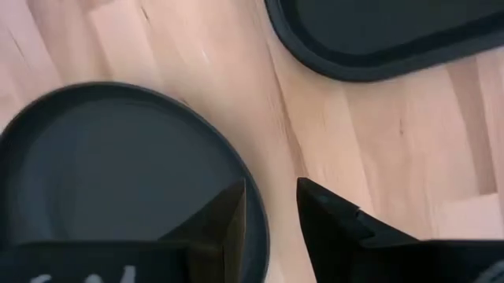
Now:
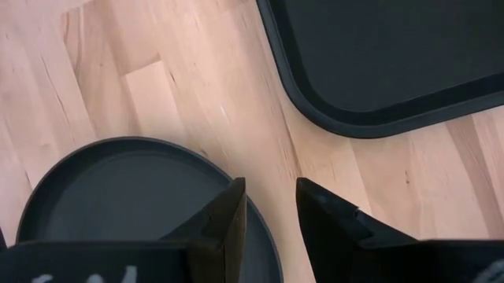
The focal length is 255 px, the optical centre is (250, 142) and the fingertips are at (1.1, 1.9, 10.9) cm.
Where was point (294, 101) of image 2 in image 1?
[283, 40]
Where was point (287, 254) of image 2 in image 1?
[274, 209]
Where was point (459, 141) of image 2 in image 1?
[459, 85]
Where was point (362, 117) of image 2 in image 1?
[357, 59]
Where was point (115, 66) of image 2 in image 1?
[77, 1]
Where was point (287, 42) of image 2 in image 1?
out of view
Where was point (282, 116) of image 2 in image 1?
[269, 58]
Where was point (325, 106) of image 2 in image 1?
[317, 46]
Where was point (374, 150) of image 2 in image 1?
[368, 96]
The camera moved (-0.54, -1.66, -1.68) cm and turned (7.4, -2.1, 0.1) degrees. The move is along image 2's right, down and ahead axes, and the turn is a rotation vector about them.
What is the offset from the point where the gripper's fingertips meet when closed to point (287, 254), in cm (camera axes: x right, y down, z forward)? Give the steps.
In image 1: (274, 209)
Lens distortion: small
With the camera's turn undone = (274, 209) rotated by (-7.4, 2.1, -0.1) degrees = (285, 246)
Parallax in y = 246 - 254 = -8 px, too small to triangulate
Depth: about 23.4 cm
Right of the camera = (x - centre x) * depth / focal length = (287 - 250) * 23.4 / 255 = 3.4 cm
Down from the camera = (y - centre y) * depth / focal length = (254 - 142) * 23.4 / 255 = 10.3 cm
From the fingertips = (right, down, depth) - fingertips = (3.4, 10.3, 23.4) - (1.1, 1.9, 10.9) = (2.3, 8.4, 12.5) cm
Between the fingers? no
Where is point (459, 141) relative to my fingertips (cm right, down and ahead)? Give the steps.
In image 1: (459, 85)
Lens distortion: small
With the camera's turn undone = (459, 85) rotated by (-7.4, 2.1, -0.1) degrees = (470, 117)
Parallax in y = 117 - 141 = -24 px
Pixels from centre = 117 - 142 = -25 px
Depth = (focal length * move down - pixels from centre * move ahead) / parallax = (255 * (-1.66) - (-25) * (-1.68)) / (-24) = (-423.3 - 42) / (-24) = -465.3 / (-24) = 19.4 cm
Right of the camera: about 16.1 cm
Down from the camera: about -0.1 cm
From the fingertips = (right, down, depth) - fingertips = (16.1, -0.1, 19.4) - (1.1, 1.9, 10.9) = (15.0, -2.0, 8.5) cm
Between the fingers? no
